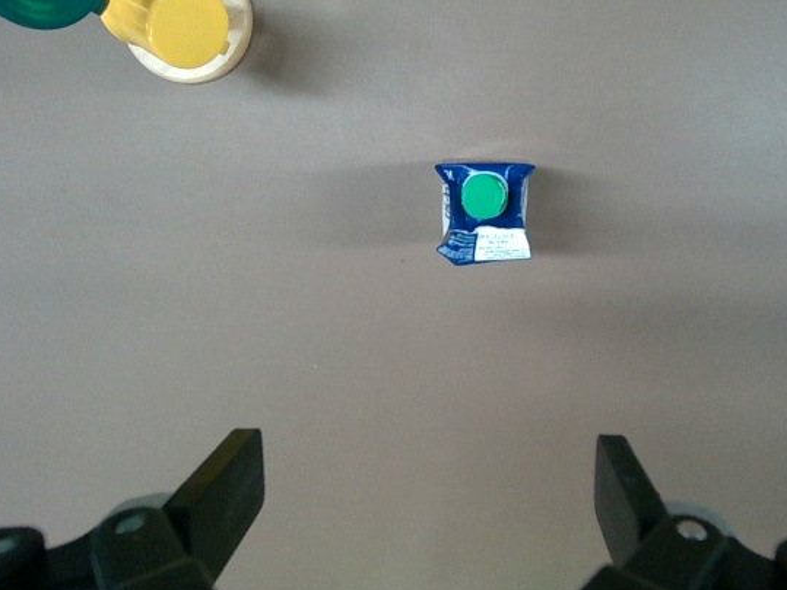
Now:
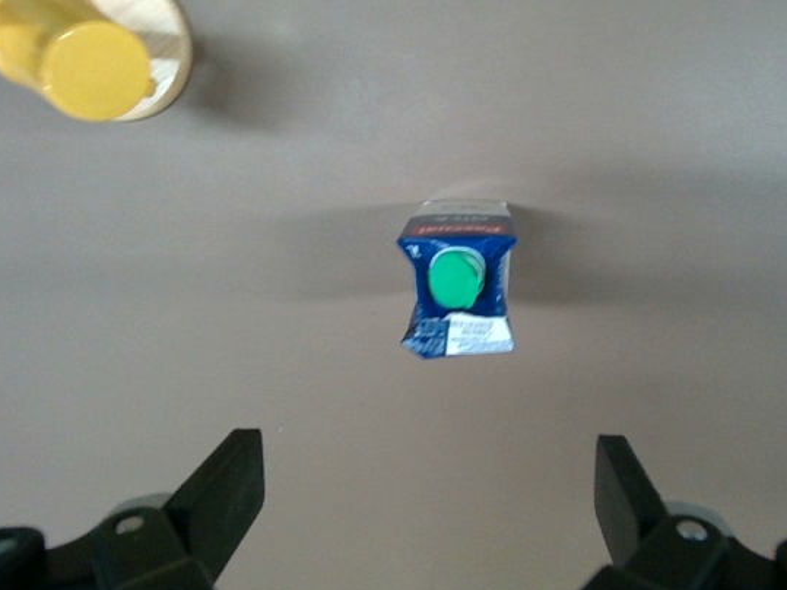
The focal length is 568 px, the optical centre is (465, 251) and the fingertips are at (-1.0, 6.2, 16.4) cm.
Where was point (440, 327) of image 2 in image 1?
[469, 239]
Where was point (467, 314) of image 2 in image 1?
[492, 227]
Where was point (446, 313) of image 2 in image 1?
[474, 226]
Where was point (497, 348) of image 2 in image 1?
[517, 255]
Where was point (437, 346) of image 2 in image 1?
[466, 254]
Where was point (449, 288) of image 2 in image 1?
[478, 203]
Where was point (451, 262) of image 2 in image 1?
[480, 182]
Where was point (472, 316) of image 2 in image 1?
[496, 229]
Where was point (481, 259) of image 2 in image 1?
[504, 182]
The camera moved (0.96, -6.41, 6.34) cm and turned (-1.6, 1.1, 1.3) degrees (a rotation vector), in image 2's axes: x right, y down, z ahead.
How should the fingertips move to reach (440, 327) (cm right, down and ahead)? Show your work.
Same point in image 1: (469, 239)
Lens distortion: small
With the camera's turn undone = (469, 239) rotated by (1.6, -1.1, -1.3) degrees = (458, 223)
Disparity in y = 223 - 327 = -104 px
Pixels from centre = 223 - 251 = -28 px
Depth = (focal length * move down - pixels from centre * move ahead) / disparity = (568 * (-6.41) - (-28) * 6.34) / (-104) = (-3640.88 - (-177.52)) / (-104) = -3463.36 / (-104) = 33.3 cm
Right of the camera = (x - centre x) * depth / focal length = (440 - 465) * 33.3 / 568 = -1.5 cm
Down from the camera = (y - centre y) * depth / focal length = (327 - 251) * 33.3 / 568 = 4.5 cm
From the fingertips = (right, down, depth) - fingertips = (-1.5, 4.5, 33.3) - (-1.0, 6.2, 16.4) = (-0.5, -1.7, 16.9) cm
Would closing now pinch that exact spot? no
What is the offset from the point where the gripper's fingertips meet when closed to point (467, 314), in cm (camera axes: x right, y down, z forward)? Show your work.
Same point in image 1: (492, 227)
Lens distortion: small
With the camera's turn undone = (492, 227) rotated by (1.6, -1.1, -1.3) degrees = (480, 211)
Disparity in y = 211 - 314 = -103 px
Pixels from centre = 211 - 251 = -40 px
Depth = (focal length * move down - pixels from centre * move ahead) / disparity = (568 * (-6.41) - (-40) * 6.34) / (-103) = (-3640.88 - (-253.6)) / (-103) = -3387.28 / (-103) = 32.9 cm
Right of the camera = (x - centre x) * depth / focal length = (467 - 465) * 32.9 / 568 = 0.1 cm
Down from the camera = (y - centre y) * depth / focal length = (314 - 251) * 32.9 / 568 = 3.6 cm
From the fingertips = (right, down, depth) - fingertips = (0.1, 3.6, 32.9) - (-1.0, 6.2, 16.4) = (1.1, -2.6, 16.5) cm
Would closing now pinch that exact spot? no
